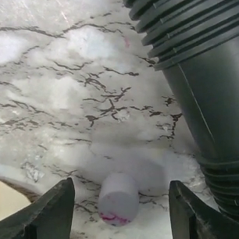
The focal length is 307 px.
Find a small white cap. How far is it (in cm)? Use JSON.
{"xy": [118, 199], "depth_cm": 14.4}
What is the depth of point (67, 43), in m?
0.141
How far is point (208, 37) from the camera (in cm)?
9.4
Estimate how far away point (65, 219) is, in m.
0.130
